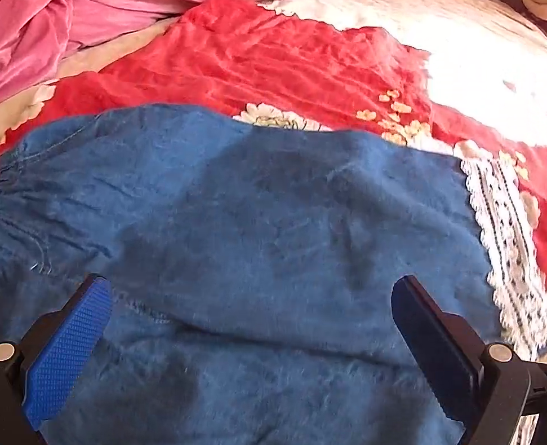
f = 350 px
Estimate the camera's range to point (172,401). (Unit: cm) 15.7 cm
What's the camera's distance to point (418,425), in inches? 6.0 in
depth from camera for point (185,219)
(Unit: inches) 9.8 in
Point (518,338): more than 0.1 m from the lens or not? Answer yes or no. yes
